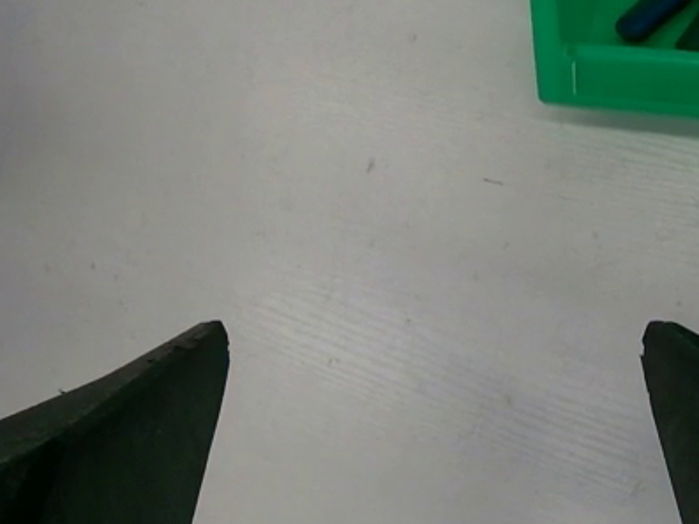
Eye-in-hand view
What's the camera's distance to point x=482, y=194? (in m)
0.311 m.
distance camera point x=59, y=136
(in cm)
43.1 cm.
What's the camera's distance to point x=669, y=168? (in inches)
10.8 in.
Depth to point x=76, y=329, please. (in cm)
42.3 cm.
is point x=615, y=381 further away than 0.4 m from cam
Nope.
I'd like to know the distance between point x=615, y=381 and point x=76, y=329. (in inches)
11.9 in.
